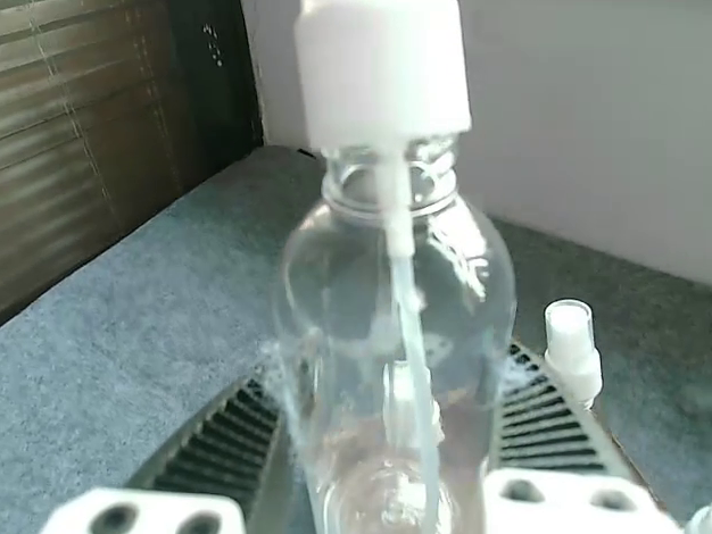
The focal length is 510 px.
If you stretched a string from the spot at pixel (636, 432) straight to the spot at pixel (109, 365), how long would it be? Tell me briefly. 0.371 metres or so.
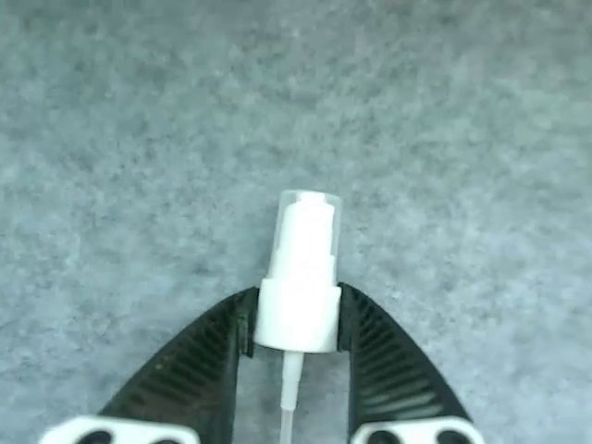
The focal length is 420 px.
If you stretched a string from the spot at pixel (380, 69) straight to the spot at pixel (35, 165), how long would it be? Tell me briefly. 0.110 metres or so.
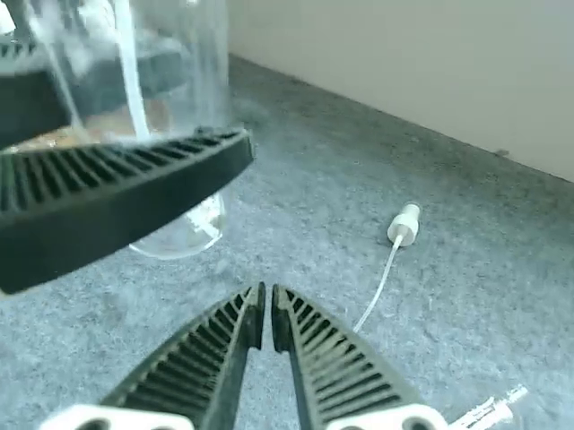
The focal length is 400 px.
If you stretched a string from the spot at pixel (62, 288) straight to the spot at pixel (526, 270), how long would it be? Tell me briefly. 0.356 metres or so.
